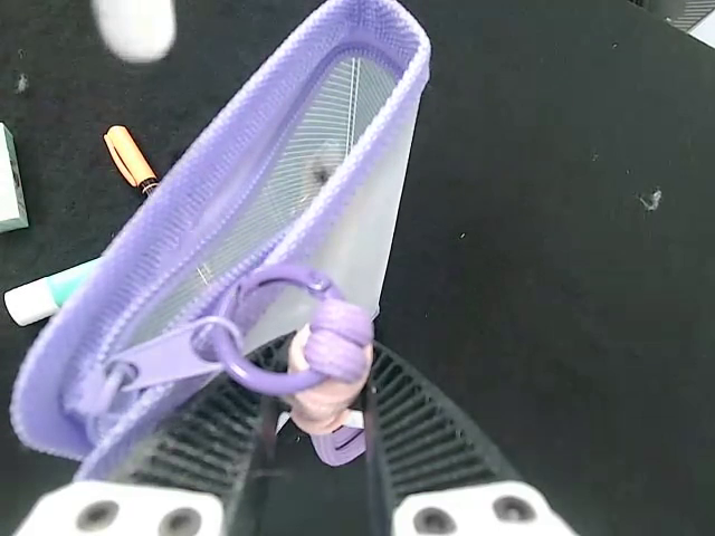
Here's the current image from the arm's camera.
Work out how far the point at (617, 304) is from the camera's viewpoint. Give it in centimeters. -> 36.8 cm from the camera.
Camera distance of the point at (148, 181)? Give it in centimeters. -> It's roughly 31.3 cm from the lens.
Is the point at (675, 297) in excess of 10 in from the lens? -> Yes
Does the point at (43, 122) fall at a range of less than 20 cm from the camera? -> No
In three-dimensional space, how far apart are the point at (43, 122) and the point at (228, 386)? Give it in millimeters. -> Around 295 mm, point to point.
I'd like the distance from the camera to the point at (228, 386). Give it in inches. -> About 4.3 in from the camera.
